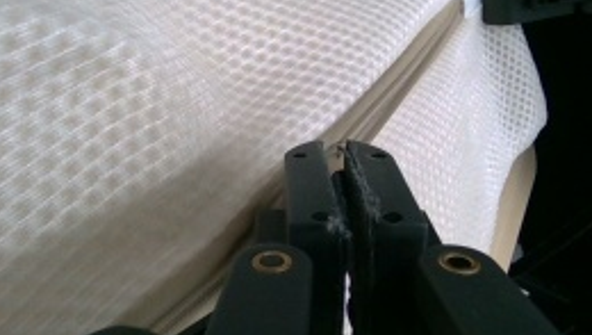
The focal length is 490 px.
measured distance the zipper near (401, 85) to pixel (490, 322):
13.3 cm.
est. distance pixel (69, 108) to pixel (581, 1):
19.6 cm.
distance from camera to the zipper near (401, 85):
18.0 cm.
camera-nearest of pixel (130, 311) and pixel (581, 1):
Pixel (130, 311).
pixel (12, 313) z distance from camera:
7.9 cm.
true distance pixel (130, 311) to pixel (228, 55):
7.6 cm.
